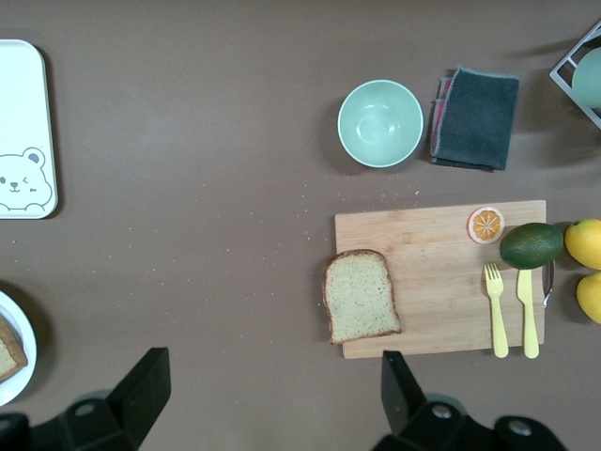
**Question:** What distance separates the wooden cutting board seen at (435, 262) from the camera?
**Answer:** 57.5 cm

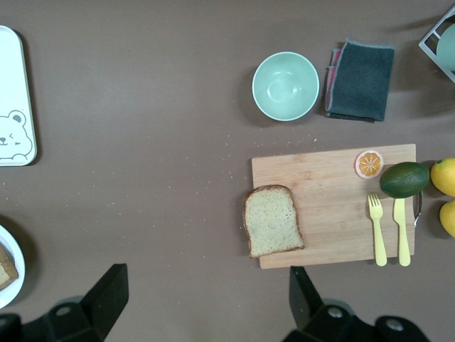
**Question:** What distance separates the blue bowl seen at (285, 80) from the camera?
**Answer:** 52.5 cm

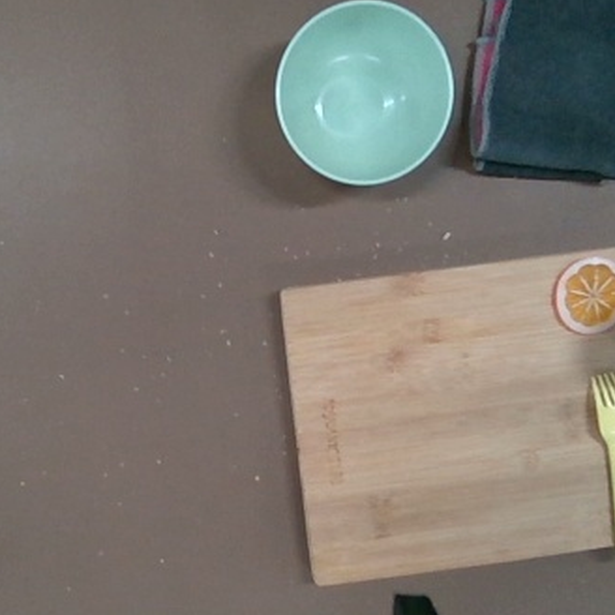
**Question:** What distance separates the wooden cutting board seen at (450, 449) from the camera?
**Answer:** 56.3 cm

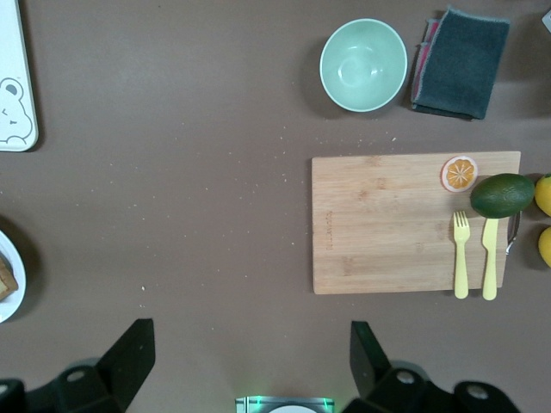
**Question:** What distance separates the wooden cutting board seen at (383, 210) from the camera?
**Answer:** 54.5 cm

